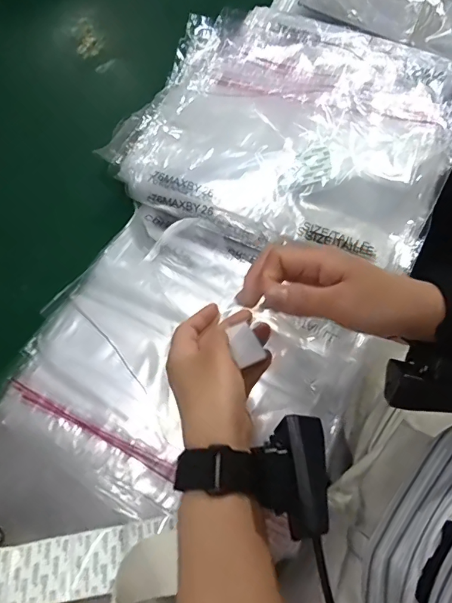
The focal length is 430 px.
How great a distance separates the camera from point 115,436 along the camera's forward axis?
0.379m

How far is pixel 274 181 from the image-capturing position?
1.320 ft

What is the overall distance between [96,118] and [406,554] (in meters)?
0.809

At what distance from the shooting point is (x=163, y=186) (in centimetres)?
41.9

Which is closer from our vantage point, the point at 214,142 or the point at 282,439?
the point at 282,439

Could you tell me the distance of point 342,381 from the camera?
0.386 meters

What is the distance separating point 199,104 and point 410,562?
1.565ft

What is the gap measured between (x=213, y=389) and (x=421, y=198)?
0.279 m

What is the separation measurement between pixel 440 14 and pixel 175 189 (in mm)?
370

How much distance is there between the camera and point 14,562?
33.5 centimetres

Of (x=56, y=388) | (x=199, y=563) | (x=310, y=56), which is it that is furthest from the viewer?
(x=310, y=56)

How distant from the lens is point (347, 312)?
28.9 cm

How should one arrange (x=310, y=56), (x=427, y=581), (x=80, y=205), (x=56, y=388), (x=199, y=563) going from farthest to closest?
(x=80, y=205)
(x=310, y=56)
(x=56, y=388)
(x=427, y=581)
(x=199, y=563)

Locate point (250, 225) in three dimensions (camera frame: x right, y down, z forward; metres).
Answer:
(0.024, -0.073, 0.411)

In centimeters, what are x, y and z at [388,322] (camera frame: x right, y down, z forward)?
(11.1, 1.4, 29.0)

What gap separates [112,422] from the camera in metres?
0.384

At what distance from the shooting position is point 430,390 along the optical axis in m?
0.303

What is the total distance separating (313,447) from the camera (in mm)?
301

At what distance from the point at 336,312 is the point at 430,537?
0.630 ft

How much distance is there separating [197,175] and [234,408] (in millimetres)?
226

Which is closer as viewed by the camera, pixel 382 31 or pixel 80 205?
pixel 382 31

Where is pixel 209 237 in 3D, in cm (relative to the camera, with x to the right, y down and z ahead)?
(-1.6, -6.6, 43.8)

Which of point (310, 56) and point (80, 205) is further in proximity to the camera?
point (80, 205)
